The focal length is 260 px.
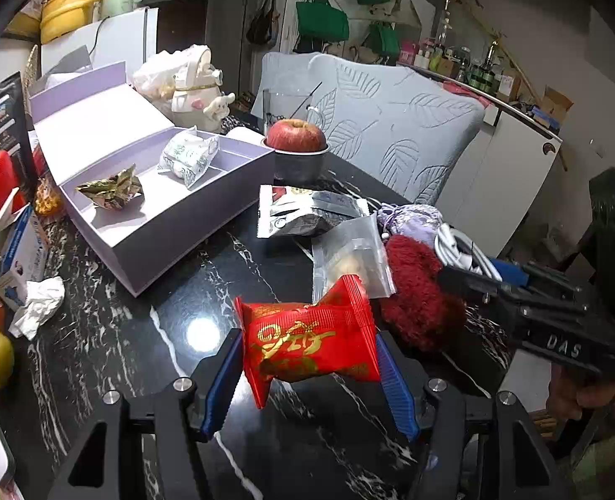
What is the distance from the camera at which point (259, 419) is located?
13.8cm

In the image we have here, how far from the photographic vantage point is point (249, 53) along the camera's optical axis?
7.368 feet

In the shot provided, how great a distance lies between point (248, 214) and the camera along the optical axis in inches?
11.49

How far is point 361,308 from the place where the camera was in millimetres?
114

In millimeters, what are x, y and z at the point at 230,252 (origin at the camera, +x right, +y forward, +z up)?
(-76, 245, -2)

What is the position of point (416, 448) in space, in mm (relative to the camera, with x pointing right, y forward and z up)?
(77, 127, -137)

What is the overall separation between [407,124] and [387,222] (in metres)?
0.319

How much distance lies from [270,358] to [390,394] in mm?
49

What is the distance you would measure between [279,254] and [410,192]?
1.133 ft

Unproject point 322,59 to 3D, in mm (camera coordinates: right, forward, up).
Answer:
(38, 521, 487)

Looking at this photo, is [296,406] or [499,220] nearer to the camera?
[296,406]

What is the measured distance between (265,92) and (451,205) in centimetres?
148.5

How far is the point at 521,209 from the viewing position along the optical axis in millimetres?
1116

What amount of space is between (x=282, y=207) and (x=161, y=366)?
0.181 meters

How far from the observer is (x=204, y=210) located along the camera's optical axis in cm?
23.5

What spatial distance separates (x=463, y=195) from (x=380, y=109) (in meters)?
1.196

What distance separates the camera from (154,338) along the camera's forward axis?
0.547 feet

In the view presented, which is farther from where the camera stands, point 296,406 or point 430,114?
point 430,114

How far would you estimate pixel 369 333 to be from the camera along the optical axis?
108 mm

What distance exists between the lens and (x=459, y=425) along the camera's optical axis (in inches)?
2.01

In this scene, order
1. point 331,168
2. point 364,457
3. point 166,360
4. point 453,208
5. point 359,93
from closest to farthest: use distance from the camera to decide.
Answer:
point 364,457, point 166,360, point 331,168, point 359,93, point 453,208

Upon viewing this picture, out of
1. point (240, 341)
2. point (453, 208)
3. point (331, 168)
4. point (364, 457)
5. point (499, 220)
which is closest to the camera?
point (240, 341)
